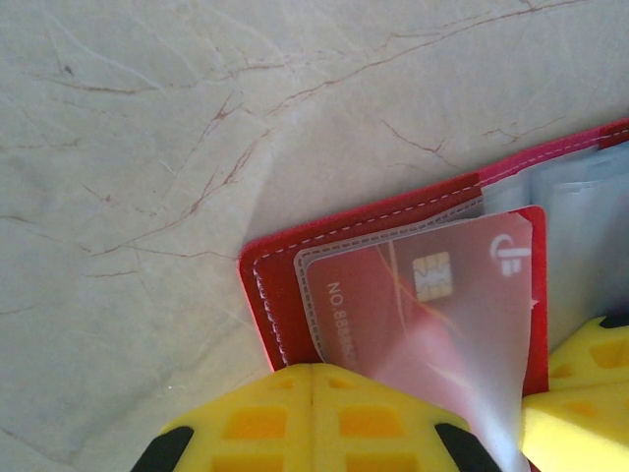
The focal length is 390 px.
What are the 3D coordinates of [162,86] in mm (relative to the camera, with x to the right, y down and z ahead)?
(-26, -27, 68)

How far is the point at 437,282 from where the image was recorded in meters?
0.088

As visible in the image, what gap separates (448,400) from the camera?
0.315 ft

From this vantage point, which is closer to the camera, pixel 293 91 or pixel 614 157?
pixel 293 91

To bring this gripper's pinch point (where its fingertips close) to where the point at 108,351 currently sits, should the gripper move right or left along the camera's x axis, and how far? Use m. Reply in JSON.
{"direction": "left", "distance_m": 0.041}

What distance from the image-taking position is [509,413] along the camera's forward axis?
10.0 centimetres

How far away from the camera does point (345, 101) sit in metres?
0.080

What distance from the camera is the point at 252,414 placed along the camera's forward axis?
70 millimetres

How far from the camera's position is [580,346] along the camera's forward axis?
0.354 feet

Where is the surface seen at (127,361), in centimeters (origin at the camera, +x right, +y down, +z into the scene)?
(-3.7, 2.5, 7.9)

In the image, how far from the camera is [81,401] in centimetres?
7.8

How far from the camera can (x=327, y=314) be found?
8.4 cm

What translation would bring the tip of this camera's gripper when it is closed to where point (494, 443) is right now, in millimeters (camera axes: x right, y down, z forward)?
(49, 20, 9)

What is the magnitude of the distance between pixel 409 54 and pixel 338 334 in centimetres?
6.2

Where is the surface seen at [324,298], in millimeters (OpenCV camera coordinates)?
(3, 13, 83)

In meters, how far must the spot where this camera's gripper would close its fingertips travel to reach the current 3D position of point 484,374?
0.043

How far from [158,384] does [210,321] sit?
18 mm

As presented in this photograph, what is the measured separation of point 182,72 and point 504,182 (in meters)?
0.077

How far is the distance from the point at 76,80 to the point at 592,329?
0.140 meters

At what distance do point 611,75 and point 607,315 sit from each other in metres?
0.069

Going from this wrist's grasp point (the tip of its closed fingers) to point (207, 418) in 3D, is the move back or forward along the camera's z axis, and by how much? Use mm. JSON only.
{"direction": "back", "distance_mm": 27}

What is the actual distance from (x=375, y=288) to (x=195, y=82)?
0.055 meters

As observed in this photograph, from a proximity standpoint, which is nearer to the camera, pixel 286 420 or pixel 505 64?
pixel 286 420

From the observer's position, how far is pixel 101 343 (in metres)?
0.076
